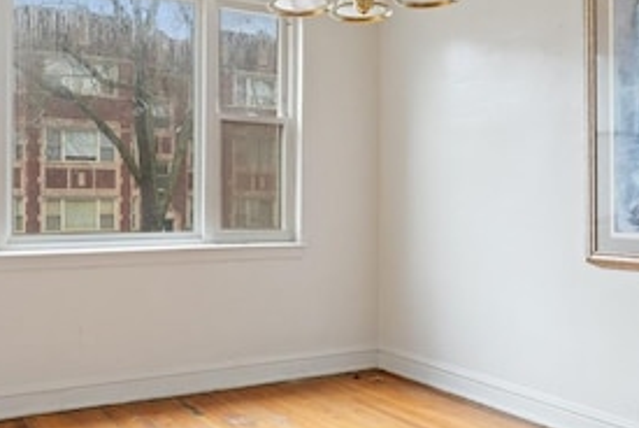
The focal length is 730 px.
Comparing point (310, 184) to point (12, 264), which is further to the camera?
point (310, 184)

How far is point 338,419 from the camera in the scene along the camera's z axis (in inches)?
147

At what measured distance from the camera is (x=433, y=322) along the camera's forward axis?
4370 millimetres

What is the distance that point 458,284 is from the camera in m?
4.17

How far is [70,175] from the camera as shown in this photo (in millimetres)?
3948

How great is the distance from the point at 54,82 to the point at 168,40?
710 millimetres

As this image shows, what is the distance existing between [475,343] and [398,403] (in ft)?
1.75

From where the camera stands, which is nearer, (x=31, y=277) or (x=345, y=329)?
(x=31, y=277)

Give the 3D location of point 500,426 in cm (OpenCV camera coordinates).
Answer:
(88, 103, 364)

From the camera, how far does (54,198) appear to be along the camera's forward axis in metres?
3.91

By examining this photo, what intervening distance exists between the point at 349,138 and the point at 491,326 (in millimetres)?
1496

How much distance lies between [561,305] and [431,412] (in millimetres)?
874

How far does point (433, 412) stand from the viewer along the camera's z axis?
3.86 metres

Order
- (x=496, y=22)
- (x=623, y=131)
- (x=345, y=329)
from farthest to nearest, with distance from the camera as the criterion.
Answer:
(x=345, y=329) → (x=496, y=22) → (x=623, y=131)

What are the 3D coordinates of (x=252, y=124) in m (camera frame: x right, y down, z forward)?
(-0.42, -0.55, 4.48)

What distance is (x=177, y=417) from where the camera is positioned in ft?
12.2

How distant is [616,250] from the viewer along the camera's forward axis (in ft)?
10.9

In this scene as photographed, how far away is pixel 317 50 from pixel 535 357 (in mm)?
2218

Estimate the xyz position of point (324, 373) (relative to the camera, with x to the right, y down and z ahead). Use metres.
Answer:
(0.03, 0.99, 4.60)

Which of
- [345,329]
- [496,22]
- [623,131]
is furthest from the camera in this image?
[345,329]

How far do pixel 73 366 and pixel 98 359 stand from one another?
134mm

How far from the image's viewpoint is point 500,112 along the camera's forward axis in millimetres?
3878

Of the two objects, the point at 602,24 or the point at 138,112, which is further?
the point at 138,112
